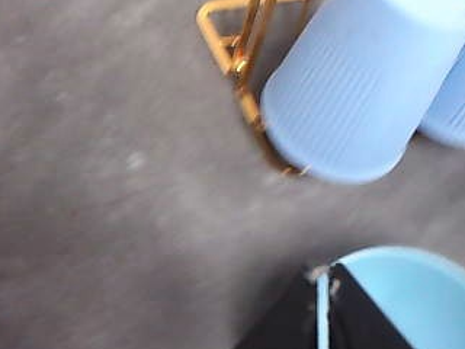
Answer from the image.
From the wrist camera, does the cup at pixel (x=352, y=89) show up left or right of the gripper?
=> right
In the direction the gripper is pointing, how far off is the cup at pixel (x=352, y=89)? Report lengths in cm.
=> 18.3
